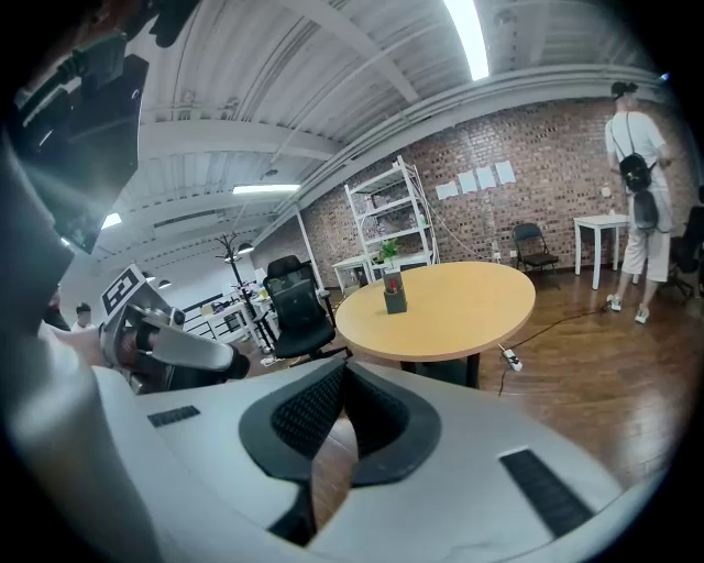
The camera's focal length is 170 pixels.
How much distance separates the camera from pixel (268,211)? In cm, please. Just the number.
370.9
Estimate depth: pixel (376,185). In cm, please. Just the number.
210.4
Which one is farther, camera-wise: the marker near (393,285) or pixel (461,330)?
marker near (393,285)
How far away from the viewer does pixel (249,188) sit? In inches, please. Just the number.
72.2
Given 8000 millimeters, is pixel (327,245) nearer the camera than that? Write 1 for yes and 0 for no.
1
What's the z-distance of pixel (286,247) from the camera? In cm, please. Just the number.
454.5
